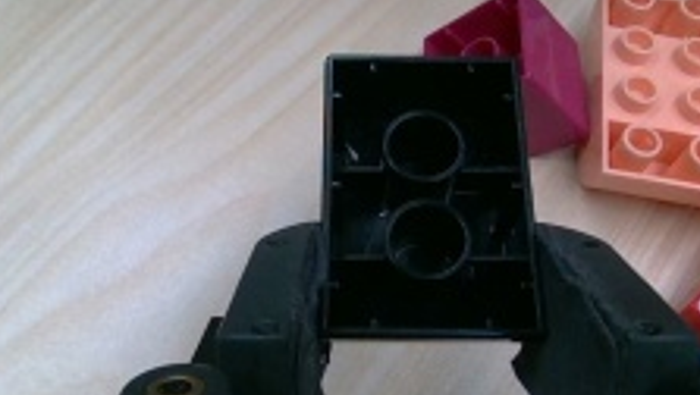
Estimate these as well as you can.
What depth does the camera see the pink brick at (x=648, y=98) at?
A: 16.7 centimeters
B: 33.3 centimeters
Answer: A
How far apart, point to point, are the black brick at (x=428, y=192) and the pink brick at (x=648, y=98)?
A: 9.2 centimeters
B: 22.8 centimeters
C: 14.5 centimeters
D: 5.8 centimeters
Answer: A
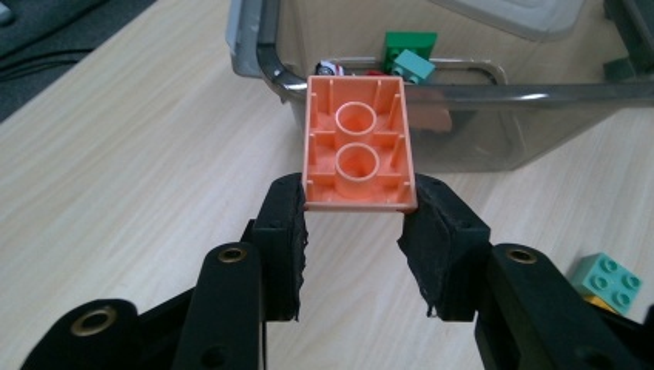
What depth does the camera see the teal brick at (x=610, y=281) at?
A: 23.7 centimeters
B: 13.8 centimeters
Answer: A
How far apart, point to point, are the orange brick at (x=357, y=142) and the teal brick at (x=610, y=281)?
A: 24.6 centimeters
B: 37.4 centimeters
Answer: A
